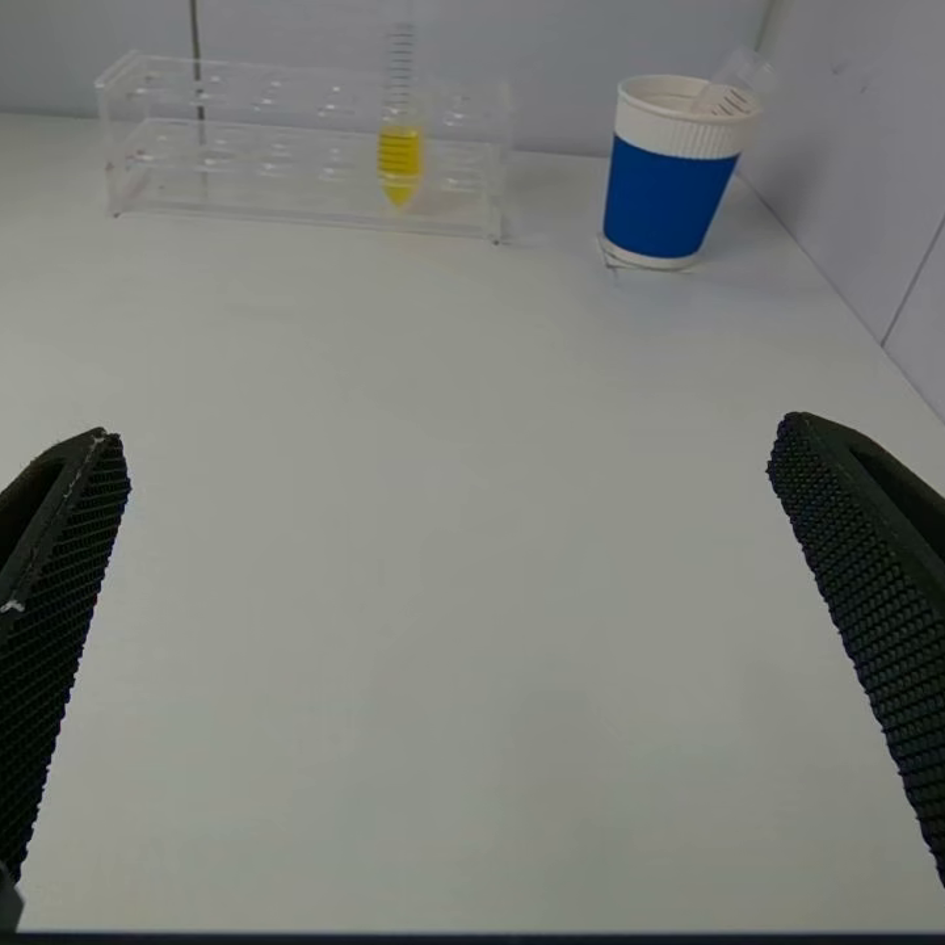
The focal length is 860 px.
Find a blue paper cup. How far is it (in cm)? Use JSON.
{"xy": [676, 148], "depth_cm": 45.0}
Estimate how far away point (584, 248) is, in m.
0.517
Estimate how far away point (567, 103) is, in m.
0.638
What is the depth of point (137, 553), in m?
0.294
